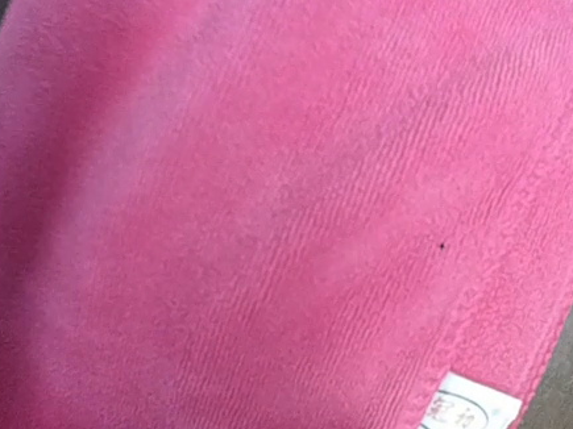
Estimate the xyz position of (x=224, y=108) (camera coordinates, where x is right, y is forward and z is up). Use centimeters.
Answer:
(-1.3, 9.4, 2.3)

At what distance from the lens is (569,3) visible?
0.085 meters

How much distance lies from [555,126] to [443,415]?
0.075m

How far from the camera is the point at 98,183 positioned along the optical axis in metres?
0.098

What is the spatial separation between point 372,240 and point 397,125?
0.97 inches

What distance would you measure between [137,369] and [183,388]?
0.013m

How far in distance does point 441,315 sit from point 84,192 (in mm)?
88

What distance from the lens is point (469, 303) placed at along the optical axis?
0.310 feet

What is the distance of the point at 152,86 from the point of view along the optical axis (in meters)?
0.095

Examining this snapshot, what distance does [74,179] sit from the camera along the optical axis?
9.7 centimetres

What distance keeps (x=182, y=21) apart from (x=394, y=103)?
5.0cm

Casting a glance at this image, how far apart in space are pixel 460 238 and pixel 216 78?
6.4 centimetres

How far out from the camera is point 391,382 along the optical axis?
9.6 centimetres

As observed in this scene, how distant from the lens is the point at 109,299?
0.101 meters

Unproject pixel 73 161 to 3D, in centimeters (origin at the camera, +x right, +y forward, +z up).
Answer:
(-5.1, 9.7, 1.3)

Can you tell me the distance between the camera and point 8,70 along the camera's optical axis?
0.299 ft

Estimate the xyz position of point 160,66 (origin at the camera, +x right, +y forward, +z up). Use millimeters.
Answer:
(-28, 94, 34)

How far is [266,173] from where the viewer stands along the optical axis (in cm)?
9.4
